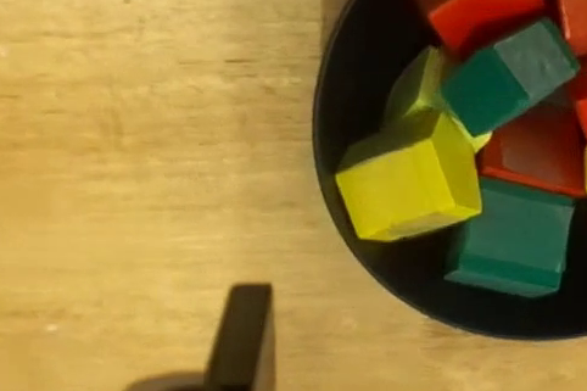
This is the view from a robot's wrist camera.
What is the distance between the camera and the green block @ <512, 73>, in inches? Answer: 12.0 in.
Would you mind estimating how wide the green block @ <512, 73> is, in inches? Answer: 1.0 in.
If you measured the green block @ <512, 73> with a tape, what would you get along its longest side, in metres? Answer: 0.046 m.
